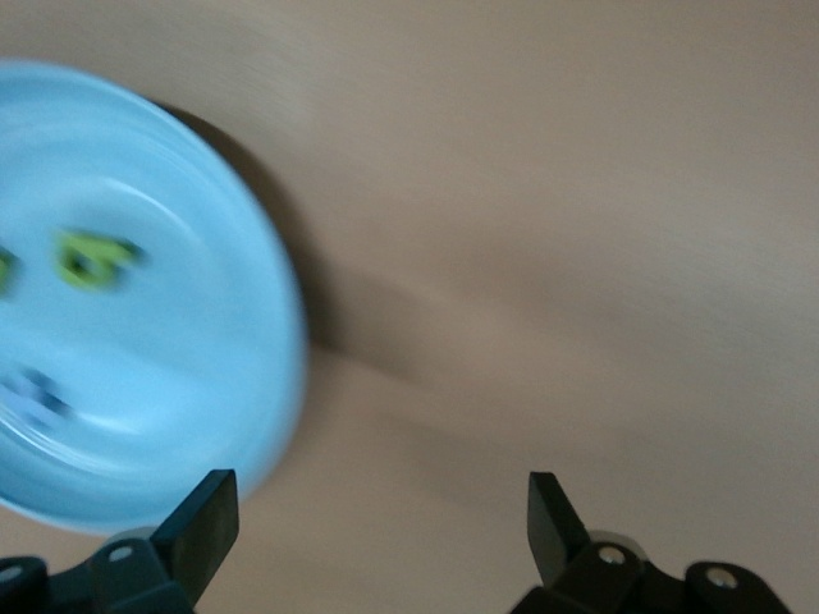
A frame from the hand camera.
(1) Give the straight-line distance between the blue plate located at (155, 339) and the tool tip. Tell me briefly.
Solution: Estimated at 13.4 cm.
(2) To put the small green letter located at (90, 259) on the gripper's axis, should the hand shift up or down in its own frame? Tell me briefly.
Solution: The gripper should go up.
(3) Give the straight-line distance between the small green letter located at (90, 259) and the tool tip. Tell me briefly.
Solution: Estimated at 16.6 cm.
